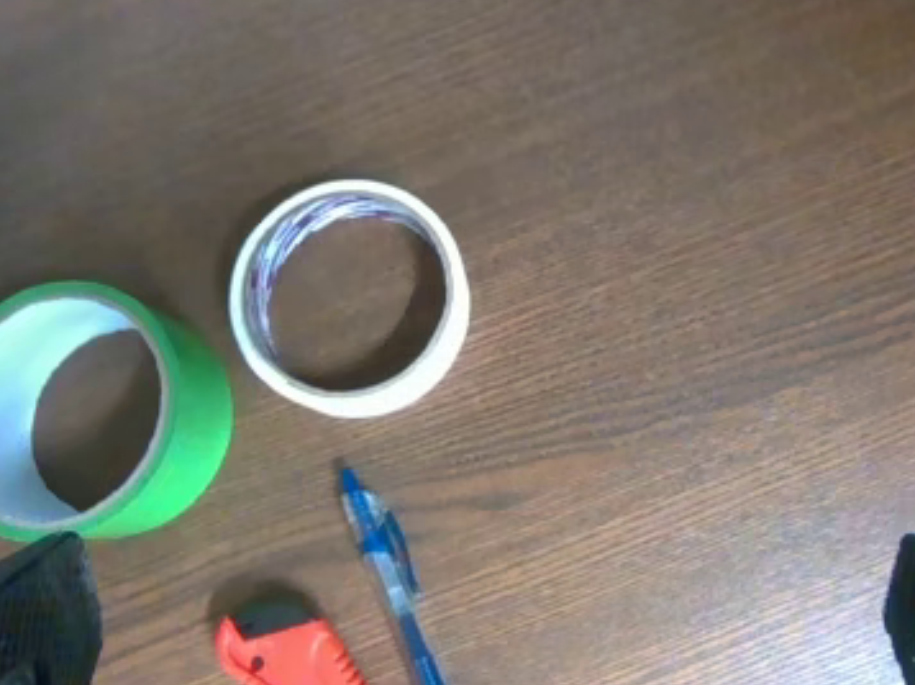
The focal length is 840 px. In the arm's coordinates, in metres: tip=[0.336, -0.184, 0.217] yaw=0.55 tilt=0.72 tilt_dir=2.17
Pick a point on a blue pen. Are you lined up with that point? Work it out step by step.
Blue pen: at (372, 522)
Spot straight below the gripper: (524, 540)
Gap right in the image ≈ -0.056 m
Gap up in the image ≈ 0.006 m
Image right, in the arm's axes = (cos(yaw), sin(yaw)) = (cos(0.55), sin(0.55)) = (0.853, 0.523)
Image up, in the arm's axes = (-sin(yaw), cos(yaw)) = (-0.523, 0.853)
Move = gap right × image right + gap up × image up = -0.056 × (0.853, 0.523) + 0.006 × (-0.523, 0.853) = (-0.051, -0.024) m
Target = tip + move = (0.336, -0.184) + (-0.051, -0.024) = (0.285, -0.208) m
Distance to move = √((-0.051)² + (-0.024)²) = 0.056 m
Lined up (within 0.02 m)? 0.056 ≥ 0.02, so no
